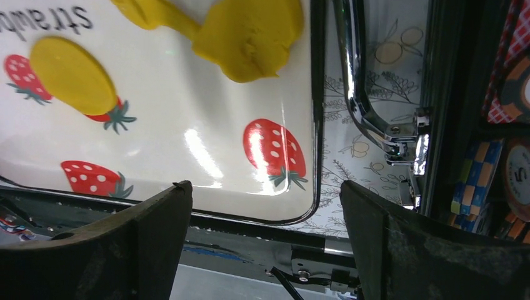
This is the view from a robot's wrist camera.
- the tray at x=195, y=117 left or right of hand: left
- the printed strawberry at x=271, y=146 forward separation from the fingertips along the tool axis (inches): 1.4
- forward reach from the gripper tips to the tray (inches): 1.9
